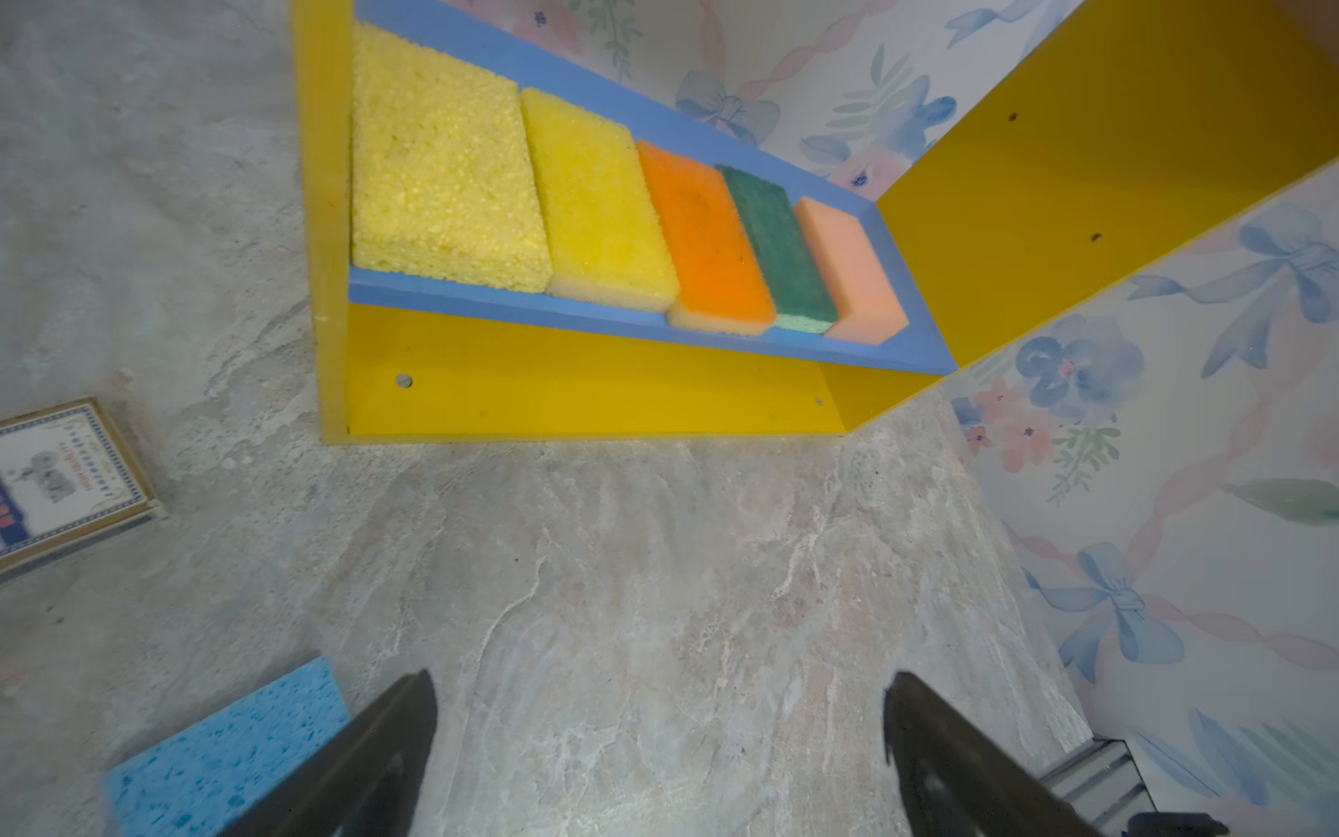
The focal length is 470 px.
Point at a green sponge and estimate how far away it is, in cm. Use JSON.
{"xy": [806, 312], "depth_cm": 30.9}
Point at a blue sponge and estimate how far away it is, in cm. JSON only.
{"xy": [192, 782], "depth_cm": 19.3}
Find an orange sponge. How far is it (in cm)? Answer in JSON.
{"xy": [722, 300], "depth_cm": 26.3}
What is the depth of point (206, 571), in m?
0.230
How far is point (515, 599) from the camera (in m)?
0.298
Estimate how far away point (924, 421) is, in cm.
67.9
